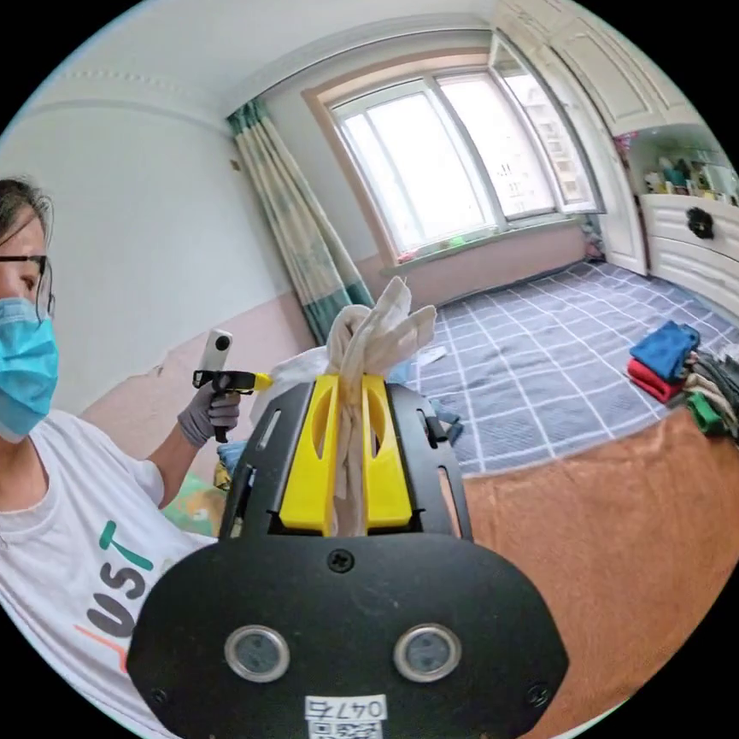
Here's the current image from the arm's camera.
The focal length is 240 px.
Prompt: How far is point [326, 277] from where the picture was taken? Tell me briefly.
Response: Close to 5.0 ft.

Prompt: Can you tell me which is farther away, point [488, 180] or point [249, 331]? Answer in a sentence.
Response: Point [488, 180] is the farther one.

Prompt: Quick one: depth of point [483, 524]? Tell me briefly.
Response: Roughly 1.3 ft from the viewpoint.

Prompt: Would point [377, 271] be more than 9 ft from the camera in this shot? (Y/N)
Response: N

Prompt: Work out how far point [446, 363] is from the camera's viewpoint. Tell me briefly.
Response: Roughly 3.4 ft from the viewpoint.

Prompt: Depth estimate for point [292, 303], please. Tell me briefly.
Response: Estimated at 5.4 ft.

Prompt: how far point [249, 331] from point [326, 277]
Answer in a sentence.
Response: It comes to 2.2 ft.

